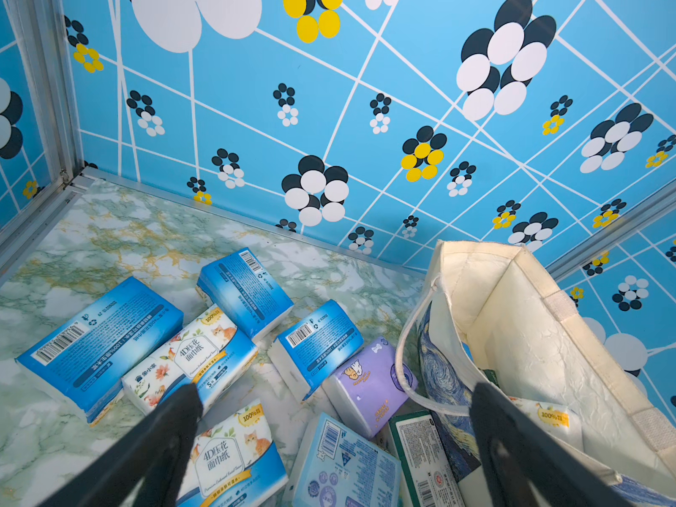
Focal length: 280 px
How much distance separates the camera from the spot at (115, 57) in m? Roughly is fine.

approx. 0.42 m

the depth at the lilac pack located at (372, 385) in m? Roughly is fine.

approx. 0.47 m

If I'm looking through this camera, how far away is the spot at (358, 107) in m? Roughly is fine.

approx. 0.51 m

